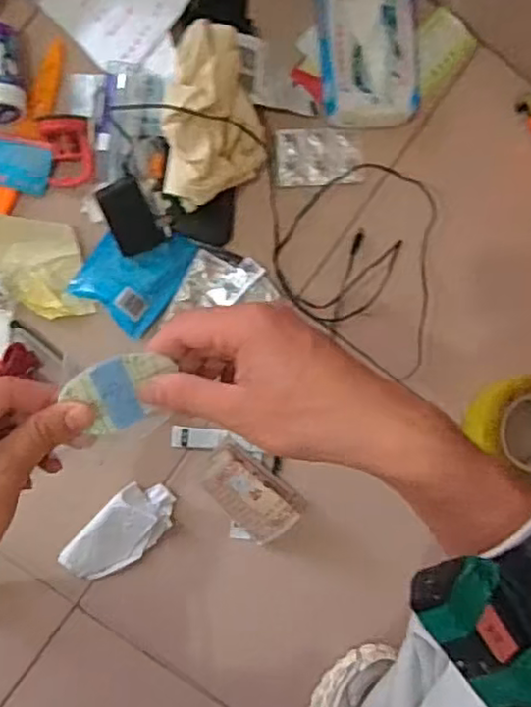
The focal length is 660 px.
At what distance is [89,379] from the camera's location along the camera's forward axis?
34.7 centimetres

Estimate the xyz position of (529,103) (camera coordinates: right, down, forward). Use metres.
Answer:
(0.280, -0.266, 0.768)

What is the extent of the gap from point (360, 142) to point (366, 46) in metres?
0.090

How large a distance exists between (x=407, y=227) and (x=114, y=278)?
316mm

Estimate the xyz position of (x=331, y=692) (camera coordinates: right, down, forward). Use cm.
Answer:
(6.8, 35.3, 67.4)

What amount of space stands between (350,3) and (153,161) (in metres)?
0.252

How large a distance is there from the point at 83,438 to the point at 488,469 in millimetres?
209

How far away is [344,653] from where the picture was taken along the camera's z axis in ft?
2.275

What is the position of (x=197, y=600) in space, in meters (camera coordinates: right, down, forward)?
(-0.071, 0.261, 0.678)

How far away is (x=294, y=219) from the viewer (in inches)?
28.49

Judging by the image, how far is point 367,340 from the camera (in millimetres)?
726

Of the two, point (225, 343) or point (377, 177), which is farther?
point (377, 177)

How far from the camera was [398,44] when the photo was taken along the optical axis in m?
0.703

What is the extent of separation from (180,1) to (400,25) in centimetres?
22.2

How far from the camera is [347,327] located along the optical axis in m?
0.727

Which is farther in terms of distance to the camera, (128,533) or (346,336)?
(346,336)

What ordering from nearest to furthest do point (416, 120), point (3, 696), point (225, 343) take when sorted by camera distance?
point (225, 343) < point (3, 696) < point (416, 120)

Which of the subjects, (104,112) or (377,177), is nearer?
(104,112)

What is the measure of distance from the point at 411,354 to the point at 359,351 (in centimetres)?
5.4

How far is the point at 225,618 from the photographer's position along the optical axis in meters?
0.684

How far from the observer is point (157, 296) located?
67.2 centimetres

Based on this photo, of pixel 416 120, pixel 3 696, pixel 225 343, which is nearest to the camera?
pixel 225 343

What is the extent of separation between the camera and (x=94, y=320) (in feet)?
2.259
